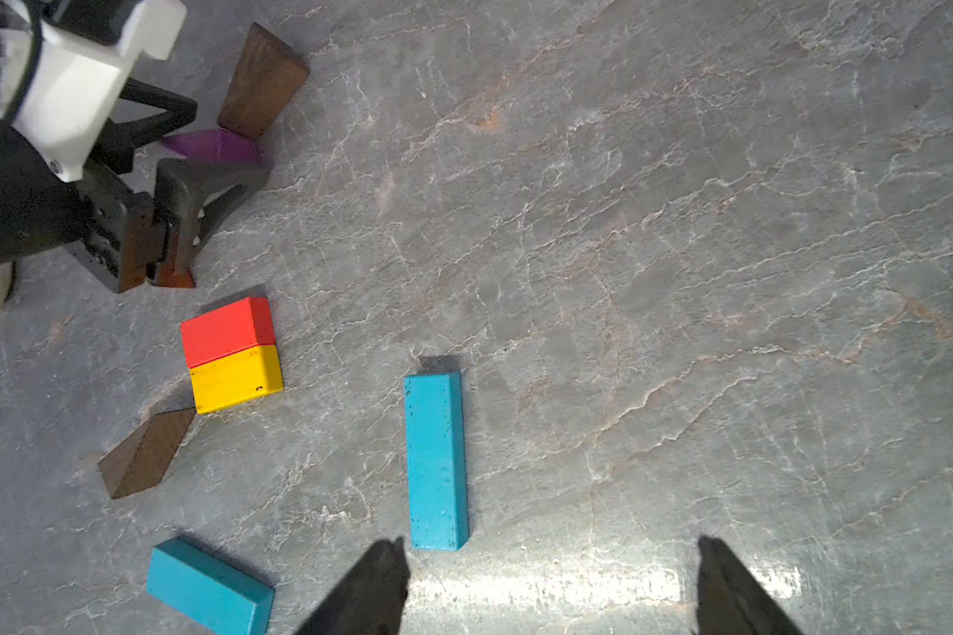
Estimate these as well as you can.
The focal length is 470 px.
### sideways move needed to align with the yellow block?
19.0 cm to the left, approximately.

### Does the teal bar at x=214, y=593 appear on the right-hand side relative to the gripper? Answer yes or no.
no

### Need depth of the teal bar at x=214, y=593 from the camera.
Roughly 29.9 cm from the viewpoint.

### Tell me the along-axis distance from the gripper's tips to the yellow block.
I'd say 18.4 cm.

